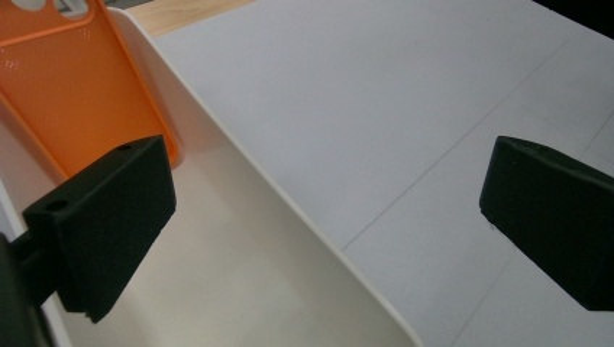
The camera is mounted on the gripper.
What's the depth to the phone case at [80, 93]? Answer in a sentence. The camera is separated from the phone case at [80, 93] by 20.2 cm.
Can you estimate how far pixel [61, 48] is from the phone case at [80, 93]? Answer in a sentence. The vector from the phone case at [80, 93] to pixel [61, 48] has a length of 2.7 cm.
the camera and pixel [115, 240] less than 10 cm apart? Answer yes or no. Yes
